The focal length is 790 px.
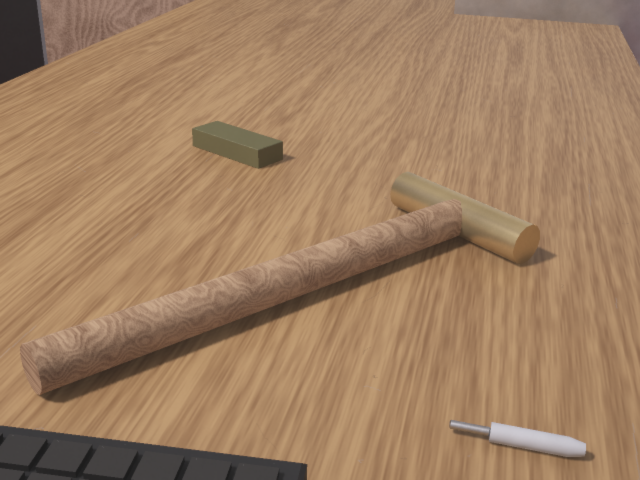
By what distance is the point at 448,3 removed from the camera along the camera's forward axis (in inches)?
53.80

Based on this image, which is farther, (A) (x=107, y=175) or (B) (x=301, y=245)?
(A) (x=107, y=175)

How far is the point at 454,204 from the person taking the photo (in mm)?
522

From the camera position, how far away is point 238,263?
1.616ft

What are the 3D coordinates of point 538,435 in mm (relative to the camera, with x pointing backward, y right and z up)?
(-342, 94, -84)

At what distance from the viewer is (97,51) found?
0.981m

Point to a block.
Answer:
(238,144)

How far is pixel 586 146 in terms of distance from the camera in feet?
2.333

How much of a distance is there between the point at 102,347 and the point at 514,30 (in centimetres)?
95.9

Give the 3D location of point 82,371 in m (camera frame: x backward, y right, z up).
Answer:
(-0.370, -0.111, -0.061)

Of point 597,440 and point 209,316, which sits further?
point 209,316

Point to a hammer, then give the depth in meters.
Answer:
(276, 282), 0.432 meters

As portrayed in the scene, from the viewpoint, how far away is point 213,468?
0.306 meters

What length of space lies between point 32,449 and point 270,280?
0.159m

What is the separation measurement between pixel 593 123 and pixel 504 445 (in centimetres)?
50.7

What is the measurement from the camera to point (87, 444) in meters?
0.316

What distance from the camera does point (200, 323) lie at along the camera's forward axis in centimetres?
40.5

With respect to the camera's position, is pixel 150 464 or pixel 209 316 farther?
pixel 209 316

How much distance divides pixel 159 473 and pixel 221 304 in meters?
0.123
